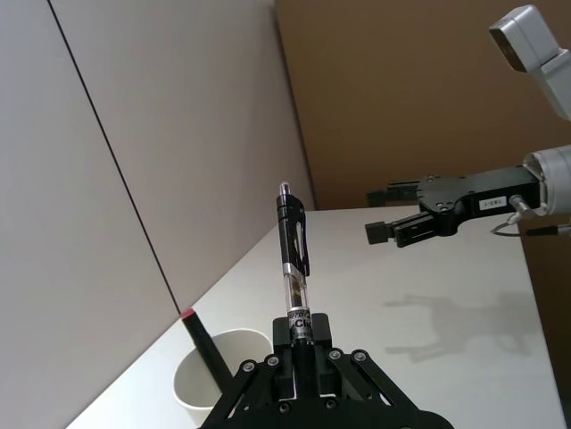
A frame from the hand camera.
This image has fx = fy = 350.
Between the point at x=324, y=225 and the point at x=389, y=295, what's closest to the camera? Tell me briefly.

That would be the point at x=389, y=295.

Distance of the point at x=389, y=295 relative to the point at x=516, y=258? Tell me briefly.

0.211 m

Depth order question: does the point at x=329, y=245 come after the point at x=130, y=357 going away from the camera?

yes

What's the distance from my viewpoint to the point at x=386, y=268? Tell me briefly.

Roughly 0.594 m.

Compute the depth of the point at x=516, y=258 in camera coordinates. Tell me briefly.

0.542 m.

